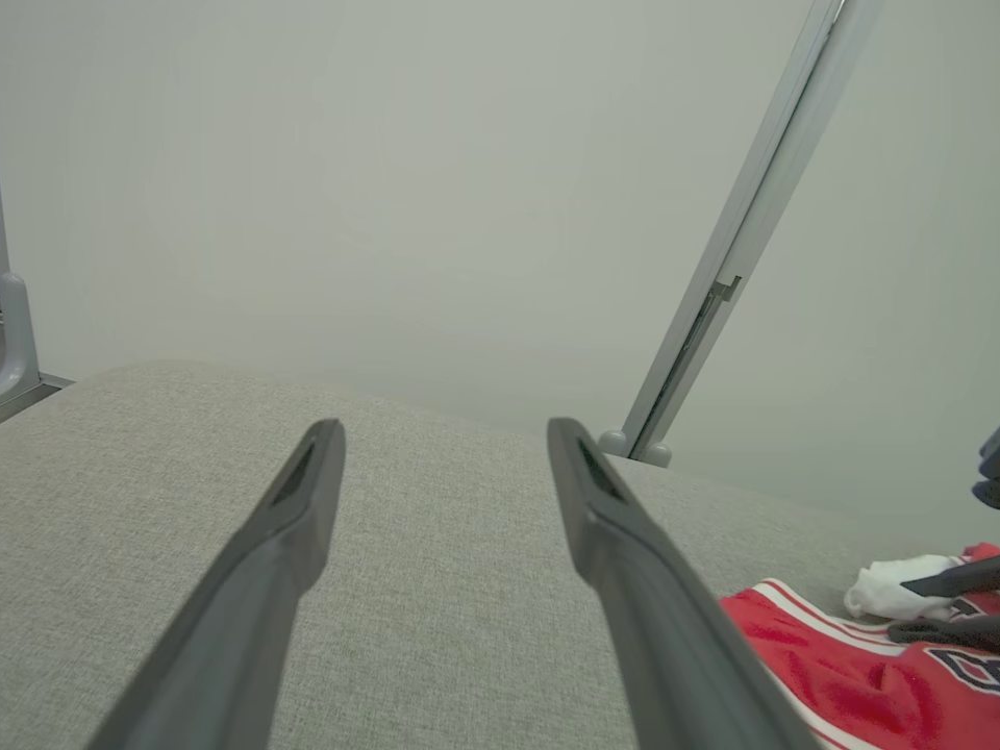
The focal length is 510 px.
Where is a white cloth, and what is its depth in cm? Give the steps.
Position in the image: (876, 597)
Opposite edges: (902, 619), (904, 560)
Size in the image = sqrt((904 - 902)**2 + (619 - 560)**2) = 59 px
True size ~ 3.5 cm
Depth = focal length * true size / size in the image = 510 * 3.5 / 59 = 30.3 cm
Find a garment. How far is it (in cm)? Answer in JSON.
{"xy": [880, 694], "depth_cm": 23.1}
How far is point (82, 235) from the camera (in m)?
0.720
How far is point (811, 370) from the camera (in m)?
0.703
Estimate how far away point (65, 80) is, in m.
0.628
